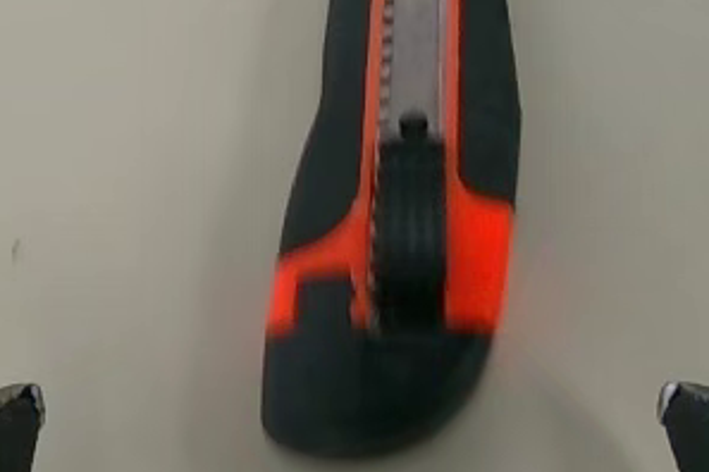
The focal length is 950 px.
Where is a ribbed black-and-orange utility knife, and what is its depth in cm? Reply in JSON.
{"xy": [399, 222], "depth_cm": 14.6}
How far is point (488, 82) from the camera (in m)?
0.161
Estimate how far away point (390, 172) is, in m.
0.151
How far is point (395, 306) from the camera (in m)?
0.145
